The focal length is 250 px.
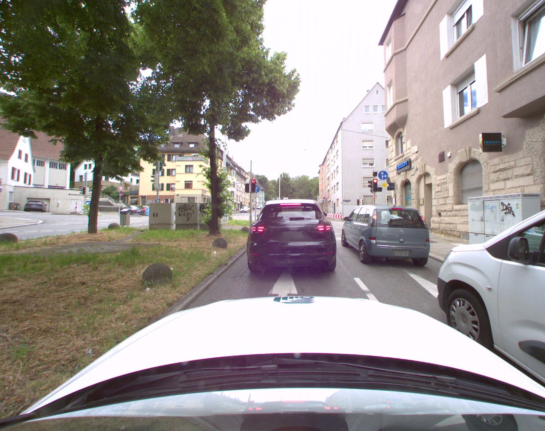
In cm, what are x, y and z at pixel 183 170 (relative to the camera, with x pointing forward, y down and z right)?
(4832, -857, -1673)

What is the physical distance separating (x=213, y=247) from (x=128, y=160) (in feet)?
15.2

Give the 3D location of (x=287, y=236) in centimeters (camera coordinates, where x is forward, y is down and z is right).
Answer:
(503, 41, 32)

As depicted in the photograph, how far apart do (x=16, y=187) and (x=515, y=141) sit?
5031 centimetres

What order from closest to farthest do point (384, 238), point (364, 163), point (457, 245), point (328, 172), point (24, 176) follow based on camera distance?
point (457, 245) → point (384, 238) → point (364, 163) → point (24, 176) → point (328, 172)

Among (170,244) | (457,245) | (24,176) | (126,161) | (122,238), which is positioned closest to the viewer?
(457,245)

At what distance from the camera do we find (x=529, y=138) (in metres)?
6.51

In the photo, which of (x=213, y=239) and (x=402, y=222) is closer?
(x=402, y=222)

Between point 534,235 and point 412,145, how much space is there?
45.4 feet

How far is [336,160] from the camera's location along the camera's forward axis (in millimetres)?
41978

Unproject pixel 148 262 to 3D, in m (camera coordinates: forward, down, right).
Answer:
(5.74, 1.01, -2.71)

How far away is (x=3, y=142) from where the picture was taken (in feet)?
113

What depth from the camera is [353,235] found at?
7.55m

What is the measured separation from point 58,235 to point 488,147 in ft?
53.3

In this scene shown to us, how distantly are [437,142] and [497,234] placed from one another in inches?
441

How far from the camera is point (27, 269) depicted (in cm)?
462

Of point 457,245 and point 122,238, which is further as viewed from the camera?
point 122,238

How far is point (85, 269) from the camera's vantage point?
4.99 m

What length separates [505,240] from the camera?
1942 millimetres

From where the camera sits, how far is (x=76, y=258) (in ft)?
18.3

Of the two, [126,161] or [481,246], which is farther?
[126,161]

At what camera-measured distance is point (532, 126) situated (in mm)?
6415

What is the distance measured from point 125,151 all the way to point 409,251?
10141 mm
